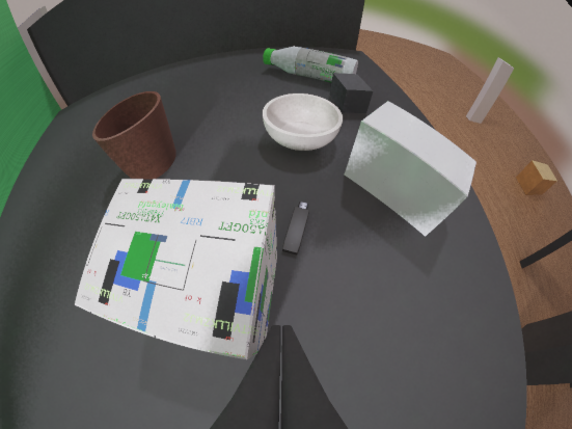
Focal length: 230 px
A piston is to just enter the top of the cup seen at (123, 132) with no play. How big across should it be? 71 mm
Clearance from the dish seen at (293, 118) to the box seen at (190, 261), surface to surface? 105 mm
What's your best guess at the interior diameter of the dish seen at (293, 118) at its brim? 75 mm
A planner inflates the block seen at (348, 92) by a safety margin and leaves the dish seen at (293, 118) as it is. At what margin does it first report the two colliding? 37 mm
